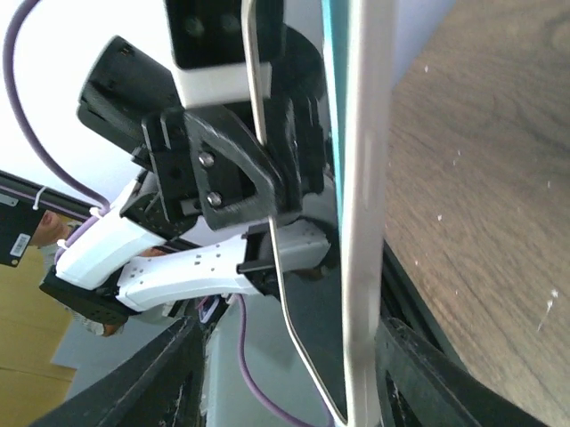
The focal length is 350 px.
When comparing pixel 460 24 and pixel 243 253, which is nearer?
pixel 243 253

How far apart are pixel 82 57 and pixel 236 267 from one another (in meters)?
0.43

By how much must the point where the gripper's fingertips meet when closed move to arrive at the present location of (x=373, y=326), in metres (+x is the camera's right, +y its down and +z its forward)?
(0.024, -0.002, 0.004)

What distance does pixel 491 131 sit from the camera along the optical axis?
14.22 inches

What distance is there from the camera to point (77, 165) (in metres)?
0.66

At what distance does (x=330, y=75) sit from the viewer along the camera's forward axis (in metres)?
0.08

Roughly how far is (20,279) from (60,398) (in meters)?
1.06

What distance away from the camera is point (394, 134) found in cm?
51.8

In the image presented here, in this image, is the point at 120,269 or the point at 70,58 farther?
the point at 70,58

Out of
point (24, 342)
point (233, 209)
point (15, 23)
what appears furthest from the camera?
point (24, 342)

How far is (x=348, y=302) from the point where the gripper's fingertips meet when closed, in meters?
0.02

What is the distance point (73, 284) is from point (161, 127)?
34.1 cm

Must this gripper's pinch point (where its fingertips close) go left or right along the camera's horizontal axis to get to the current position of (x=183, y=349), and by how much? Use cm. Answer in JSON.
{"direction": "left", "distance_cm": 2.5}

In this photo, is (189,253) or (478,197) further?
(189,253)

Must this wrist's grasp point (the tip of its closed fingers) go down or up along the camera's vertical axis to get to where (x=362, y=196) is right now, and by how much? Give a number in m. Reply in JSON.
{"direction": "up", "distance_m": 0.039}

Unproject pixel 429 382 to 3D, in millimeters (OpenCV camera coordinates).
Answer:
(27, 32, 64)

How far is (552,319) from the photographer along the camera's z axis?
9.69 inches

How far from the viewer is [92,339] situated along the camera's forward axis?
311.2cm

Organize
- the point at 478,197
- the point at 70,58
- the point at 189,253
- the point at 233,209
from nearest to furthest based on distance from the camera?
the point at 233,209 → the point at 478,197 → the point at 189,253 → the point at 70,58

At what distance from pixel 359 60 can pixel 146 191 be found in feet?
0.88

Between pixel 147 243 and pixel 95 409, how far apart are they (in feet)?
1.07

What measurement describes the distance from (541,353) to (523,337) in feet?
0.05

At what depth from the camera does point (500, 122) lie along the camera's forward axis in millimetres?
355

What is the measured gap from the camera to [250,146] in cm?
14.5

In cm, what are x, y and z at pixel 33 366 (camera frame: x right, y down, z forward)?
(-205.0, 125.4, 282.2)

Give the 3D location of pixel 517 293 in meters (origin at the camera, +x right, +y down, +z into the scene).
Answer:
(0.187, 0.064, 0.274)

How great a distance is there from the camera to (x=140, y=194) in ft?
1.00
